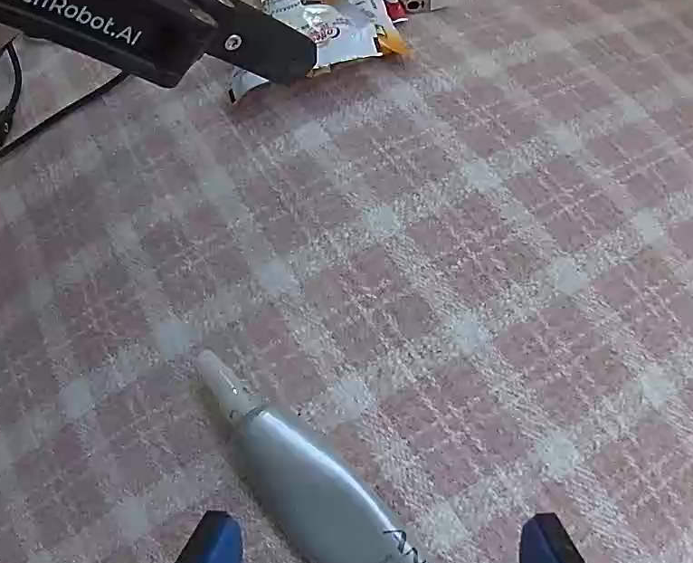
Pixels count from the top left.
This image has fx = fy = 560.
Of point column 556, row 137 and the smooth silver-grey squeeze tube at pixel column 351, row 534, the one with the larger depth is point column 556, row 137.
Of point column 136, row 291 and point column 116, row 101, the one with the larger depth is point column 116, row 101.
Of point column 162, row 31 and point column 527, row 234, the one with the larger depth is point column 527, row 234.
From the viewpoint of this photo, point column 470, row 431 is 15.1 cm away.
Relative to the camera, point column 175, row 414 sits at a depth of 16.1 cm.
